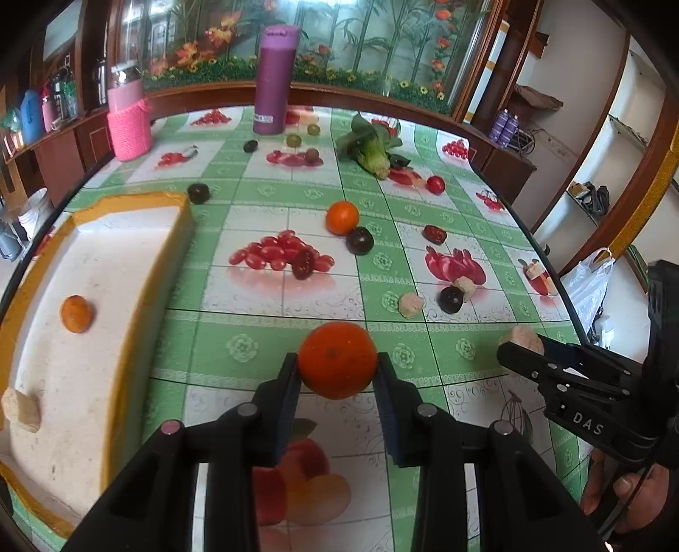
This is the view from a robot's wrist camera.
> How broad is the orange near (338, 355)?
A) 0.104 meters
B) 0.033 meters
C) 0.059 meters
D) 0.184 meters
B
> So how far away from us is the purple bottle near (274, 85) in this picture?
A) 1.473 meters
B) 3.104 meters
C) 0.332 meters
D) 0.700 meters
C
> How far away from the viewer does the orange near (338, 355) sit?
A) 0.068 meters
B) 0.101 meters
B
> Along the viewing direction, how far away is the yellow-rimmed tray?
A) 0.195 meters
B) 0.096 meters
A
